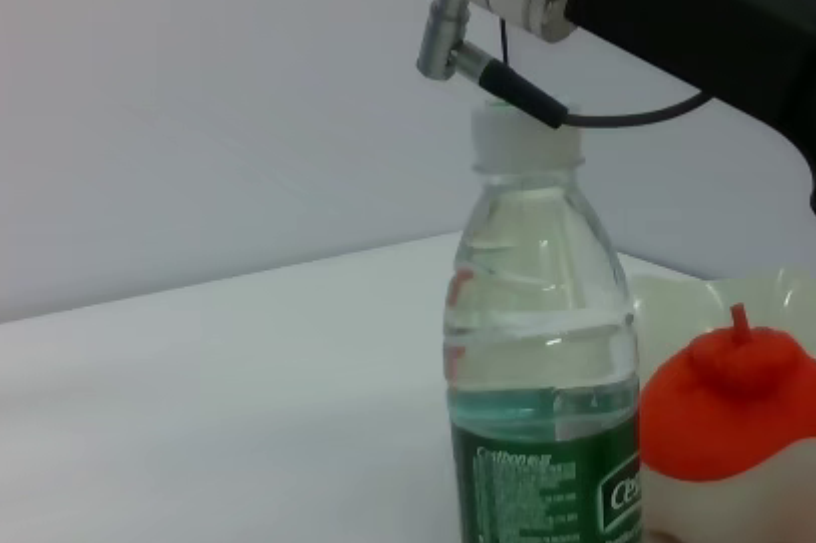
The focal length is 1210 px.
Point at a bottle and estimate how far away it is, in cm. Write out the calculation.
Position in the image: (540, 321)
Endpoints: (451, 392), (637, 381)
Span in pixels = √((637 − 451)² + (392 − 381)²) = 186 px
Real span ≈ 5.6 cm
Depth = focal length × real span / span in pixels = 1210 × 5.6 / 186 = 36.4 cm
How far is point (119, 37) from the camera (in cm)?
80.4
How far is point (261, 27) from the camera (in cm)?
84.3
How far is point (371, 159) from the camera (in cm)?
90.6
